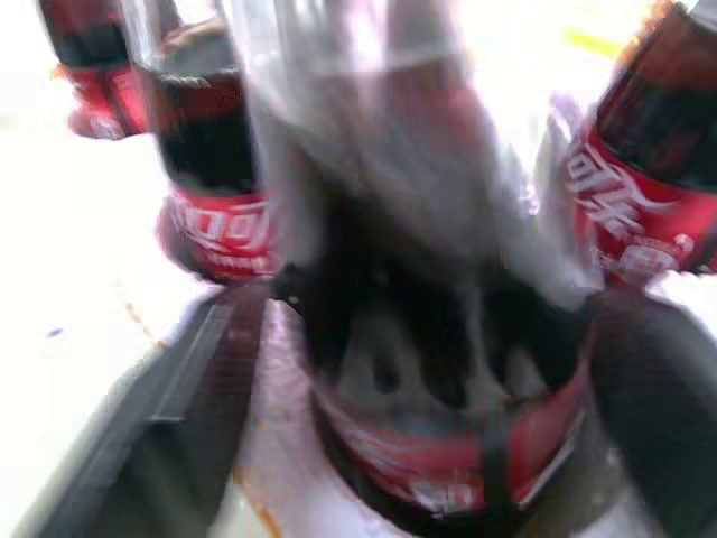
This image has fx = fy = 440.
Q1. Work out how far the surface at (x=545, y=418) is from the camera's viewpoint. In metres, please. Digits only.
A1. 0.08

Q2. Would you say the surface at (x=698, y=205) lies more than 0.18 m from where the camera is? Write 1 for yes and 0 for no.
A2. 0

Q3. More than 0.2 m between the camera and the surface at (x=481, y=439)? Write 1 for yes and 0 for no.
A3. 0

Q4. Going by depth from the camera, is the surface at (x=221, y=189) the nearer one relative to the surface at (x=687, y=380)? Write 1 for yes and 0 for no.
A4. 0

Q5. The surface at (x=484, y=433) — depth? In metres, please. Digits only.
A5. 0.08

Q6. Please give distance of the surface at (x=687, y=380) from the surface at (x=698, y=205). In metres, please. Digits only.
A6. 0.06

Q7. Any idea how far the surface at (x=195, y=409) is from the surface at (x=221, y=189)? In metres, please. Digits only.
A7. 0.06

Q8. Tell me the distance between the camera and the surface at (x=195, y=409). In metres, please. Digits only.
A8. 0.06

